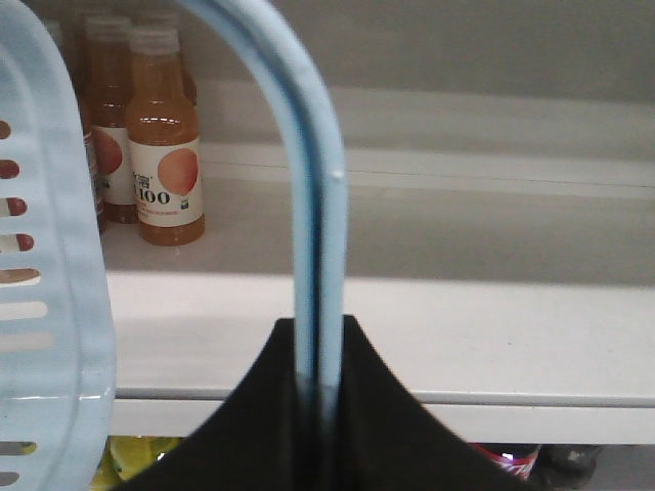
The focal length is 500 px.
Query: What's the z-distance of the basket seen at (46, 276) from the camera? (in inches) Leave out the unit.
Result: 9.5
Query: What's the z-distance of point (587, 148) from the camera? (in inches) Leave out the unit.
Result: 25.1
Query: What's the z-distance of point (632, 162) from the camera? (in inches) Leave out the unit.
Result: 25.6
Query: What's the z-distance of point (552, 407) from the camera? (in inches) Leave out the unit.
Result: 14.1
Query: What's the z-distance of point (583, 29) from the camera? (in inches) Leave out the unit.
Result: 22.3
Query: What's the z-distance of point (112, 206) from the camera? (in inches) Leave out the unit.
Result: 20.9
